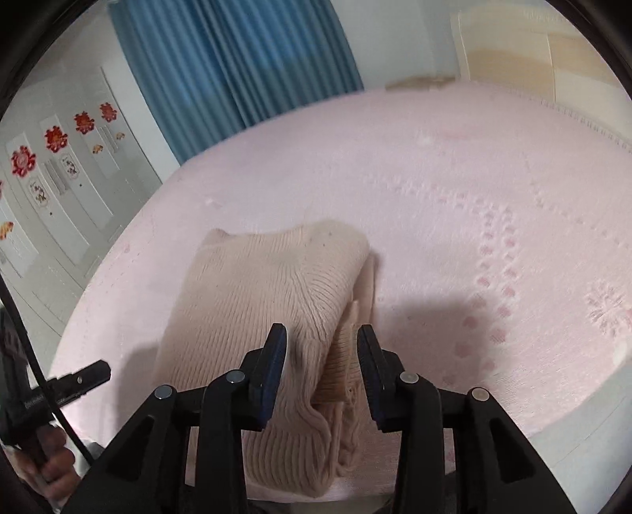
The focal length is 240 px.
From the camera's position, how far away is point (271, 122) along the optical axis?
108.9 centimetres

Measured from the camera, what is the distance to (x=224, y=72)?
1443 millimetres

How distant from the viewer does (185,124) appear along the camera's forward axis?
173.1 cm

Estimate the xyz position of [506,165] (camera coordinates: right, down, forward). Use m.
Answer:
(0.292, -0.165, 0.273)

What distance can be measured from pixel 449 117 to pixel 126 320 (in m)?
0.84

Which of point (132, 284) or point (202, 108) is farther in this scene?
point (202, 108)

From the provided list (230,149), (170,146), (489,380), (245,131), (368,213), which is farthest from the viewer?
(170,146)

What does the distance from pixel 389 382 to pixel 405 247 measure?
184 mm

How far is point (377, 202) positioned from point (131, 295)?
0.46 meters

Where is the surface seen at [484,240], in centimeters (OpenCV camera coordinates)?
(16.2, -3.0, 20.0)

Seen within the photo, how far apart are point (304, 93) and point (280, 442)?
225.5 cm

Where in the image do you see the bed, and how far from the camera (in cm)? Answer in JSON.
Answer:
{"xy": [474, 206], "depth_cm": 23.6}

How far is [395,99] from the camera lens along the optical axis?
0.76 meters

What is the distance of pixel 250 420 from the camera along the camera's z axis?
0.184ft

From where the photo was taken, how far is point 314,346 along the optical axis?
0.11 metres

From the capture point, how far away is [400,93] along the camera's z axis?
2.755 ft

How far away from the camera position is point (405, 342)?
0.17 m
